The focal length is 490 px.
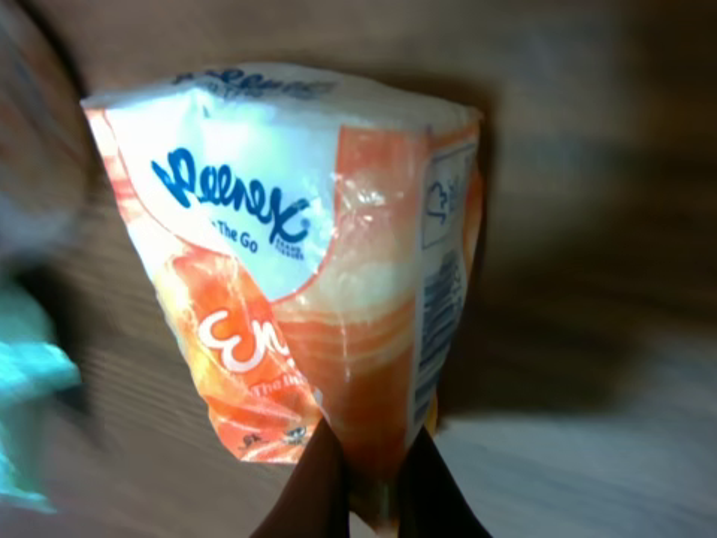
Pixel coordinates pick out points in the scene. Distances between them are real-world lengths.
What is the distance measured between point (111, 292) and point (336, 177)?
102 mm

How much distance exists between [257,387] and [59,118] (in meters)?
0.073

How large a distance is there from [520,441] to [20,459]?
0.150 meters

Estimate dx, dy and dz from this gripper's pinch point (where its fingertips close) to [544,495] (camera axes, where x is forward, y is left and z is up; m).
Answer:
(0.003, -0.033, -0.013)

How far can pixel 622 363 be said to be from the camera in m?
0.079

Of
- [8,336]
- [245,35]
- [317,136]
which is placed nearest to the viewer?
[317,136]

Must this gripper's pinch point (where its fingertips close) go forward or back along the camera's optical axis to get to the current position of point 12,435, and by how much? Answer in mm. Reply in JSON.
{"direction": "forward", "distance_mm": 52}

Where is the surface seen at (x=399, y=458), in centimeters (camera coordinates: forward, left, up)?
(7.8, -0.7, -3.0)

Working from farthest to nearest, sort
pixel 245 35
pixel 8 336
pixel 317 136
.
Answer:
pixel 8 336
pixel 245 35
pixel 317 136

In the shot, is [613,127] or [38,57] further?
[38,57]

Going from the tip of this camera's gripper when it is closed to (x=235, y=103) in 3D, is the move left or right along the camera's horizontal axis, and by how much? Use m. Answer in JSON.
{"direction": "left", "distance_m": 0.022}

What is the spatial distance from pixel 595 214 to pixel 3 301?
146mm

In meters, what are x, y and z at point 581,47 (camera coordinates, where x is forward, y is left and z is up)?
(0.064, -0.031, 0.031)

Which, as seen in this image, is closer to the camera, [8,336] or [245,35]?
[245,35]

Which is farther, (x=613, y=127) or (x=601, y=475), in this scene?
(x=601, y=475)

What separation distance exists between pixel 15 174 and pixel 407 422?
0.304 ft

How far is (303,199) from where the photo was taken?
0.217 feet

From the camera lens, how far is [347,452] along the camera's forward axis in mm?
77

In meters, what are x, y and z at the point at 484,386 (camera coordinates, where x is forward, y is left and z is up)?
(0.094, -0.025, -0.023)

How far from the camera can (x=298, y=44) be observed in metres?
0.084

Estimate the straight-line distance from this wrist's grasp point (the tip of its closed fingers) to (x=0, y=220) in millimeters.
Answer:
91

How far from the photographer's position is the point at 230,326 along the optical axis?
0.298 feet

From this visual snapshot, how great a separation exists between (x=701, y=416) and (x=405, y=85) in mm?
73

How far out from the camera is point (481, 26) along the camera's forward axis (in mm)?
69

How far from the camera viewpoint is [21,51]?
10.3cm

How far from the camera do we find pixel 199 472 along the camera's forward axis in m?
0.158

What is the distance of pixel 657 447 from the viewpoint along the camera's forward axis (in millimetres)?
82
